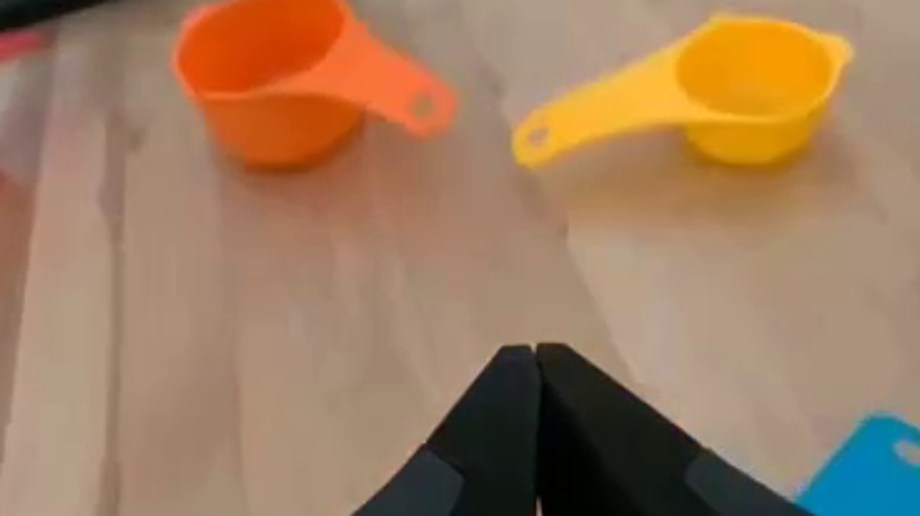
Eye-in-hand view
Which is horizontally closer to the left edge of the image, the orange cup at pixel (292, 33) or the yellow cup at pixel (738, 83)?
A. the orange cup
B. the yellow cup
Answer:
A
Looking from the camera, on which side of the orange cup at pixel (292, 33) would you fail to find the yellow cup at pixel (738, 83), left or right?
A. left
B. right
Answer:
A
